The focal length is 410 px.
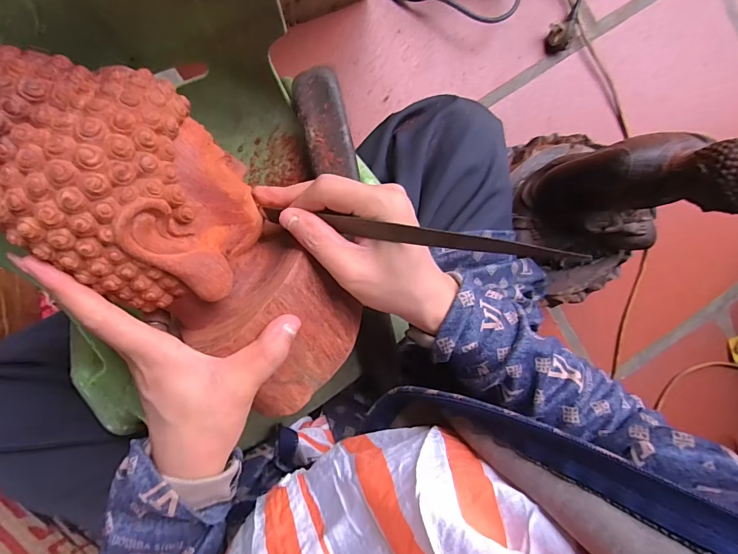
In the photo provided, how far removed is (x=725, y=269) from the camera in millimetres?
699

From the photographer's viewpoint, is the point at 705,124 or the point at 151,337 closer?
the point at 151,337

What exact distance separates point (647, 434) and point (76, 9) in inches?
16.00

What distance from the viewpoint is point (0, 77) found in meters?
0.18

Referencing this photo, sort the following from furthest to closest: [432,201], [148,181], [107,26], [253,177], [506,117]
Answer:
[506,117], [432,201], [253,177], [107,26], [148,181]

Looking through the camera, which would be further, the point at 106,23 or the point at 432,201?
the point at 432,201

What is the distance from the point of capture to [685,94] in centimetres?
66.2

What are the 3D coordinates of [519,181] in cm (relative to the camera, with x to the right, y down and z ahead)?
(19.2, -12.3, 53.0)

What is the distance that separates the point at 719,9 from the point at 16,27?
2.884 ft

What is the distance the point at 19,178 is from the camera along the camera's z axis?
0.18 metres

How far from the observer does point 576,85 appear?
2.094 feet

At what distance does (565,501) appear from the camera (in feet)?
0.57

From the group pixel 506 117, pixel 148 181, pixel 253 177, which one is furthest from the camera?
pixel 506 117

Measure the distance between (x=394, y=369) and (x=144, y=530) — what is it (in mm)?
212

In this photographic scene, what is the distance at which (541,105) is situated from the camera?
2.096ft

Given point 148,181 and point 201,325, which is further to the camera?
point 201,325

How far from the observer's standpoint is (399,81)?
0.61 m

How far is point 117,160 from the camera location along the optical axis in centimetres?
19.3

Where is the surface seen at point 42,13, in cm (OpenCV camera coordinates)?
(-15.8, -12.8, 20.1)

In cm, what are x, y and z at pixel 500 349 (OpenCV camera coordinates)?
(9.0, 5.0, 28.3)

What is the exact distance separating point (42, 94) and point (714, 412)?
3.343 feet

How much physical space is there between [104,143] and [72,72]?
4.7 cm

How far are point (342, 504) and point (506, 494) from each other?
0.300 feet
